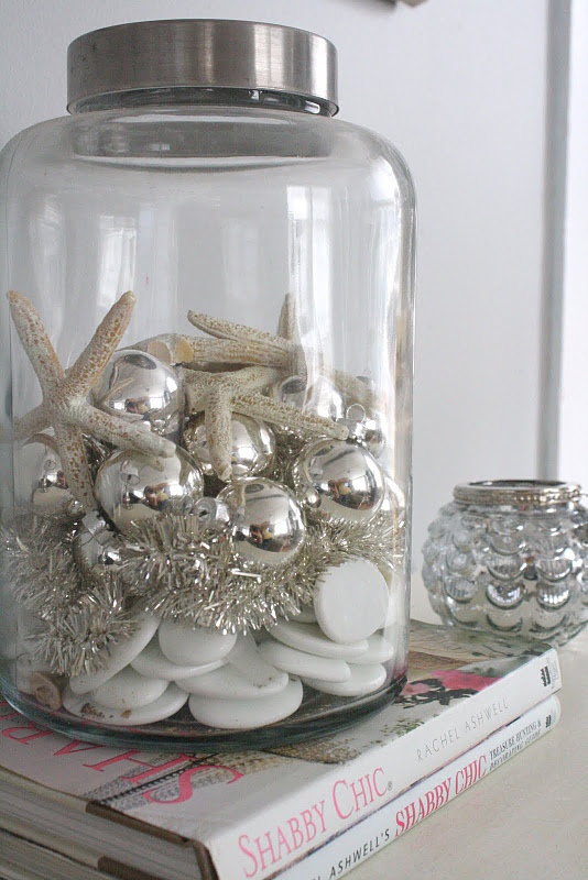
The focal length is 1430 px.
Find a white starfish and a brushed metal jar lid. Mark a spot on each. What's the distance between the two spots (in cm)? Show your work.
White starfish: at (75, 395), depth ≈ 69.2 cm
Brushed metal jar lid: at (202, 58), depth ≈ 69.0 cm
Offset across the image ≈ 17.3 cm
Depth offset = 69.2 - 69.0 = 0.2 cm
Straight-line distance = √(offset across the image² + depth offset²) = √(17.3² + 0.2²) = 17.3 cm
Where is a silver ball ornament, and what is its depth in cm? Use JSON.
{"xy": [147, 486], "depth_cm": 67.2}
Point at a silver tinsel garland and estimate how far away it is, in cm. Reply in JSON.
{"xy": [236, 581], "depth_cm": 67.4}
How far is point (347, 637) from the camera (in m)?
0.70
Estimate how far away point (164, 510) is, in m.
0.67
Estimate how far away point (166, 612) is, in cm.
66.8
